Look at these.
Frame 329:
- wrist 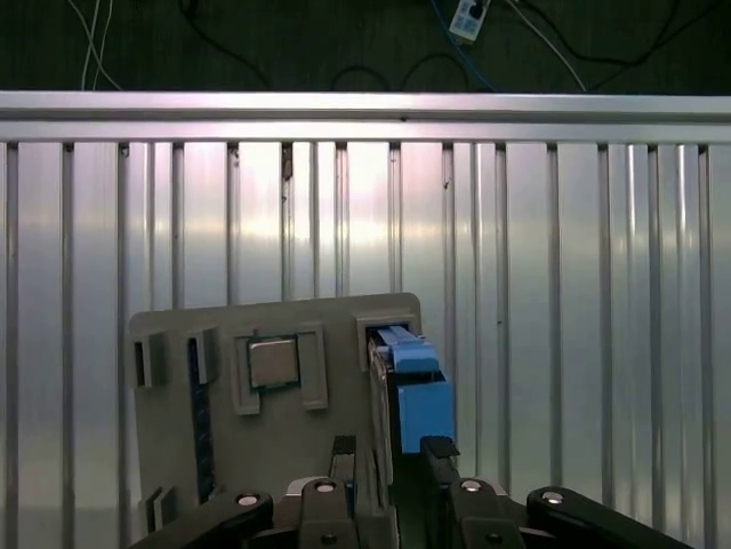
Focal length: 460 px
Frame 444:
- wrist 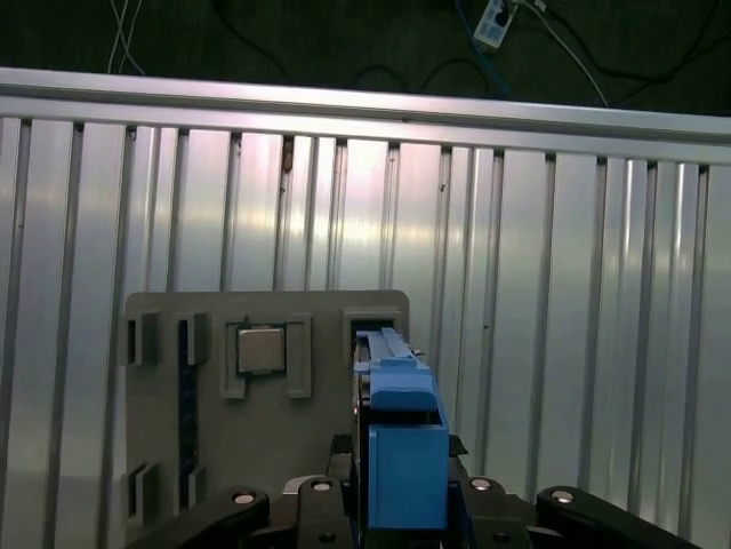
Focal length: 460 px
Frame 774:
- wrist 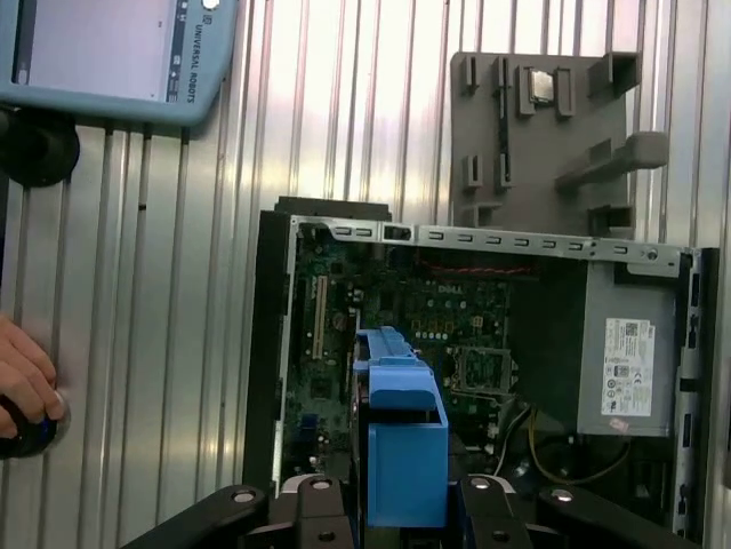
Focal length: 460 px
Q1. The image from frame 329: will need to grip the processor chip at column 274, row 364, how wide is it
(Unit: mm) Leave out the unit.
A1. 33

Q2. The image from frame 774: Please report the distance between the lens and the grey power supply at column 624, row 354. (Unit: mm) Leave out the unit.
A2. 363

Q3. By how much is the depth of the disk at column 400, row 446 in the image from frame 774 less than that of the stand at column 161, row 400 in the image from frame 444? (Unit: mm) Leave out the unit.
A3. 208

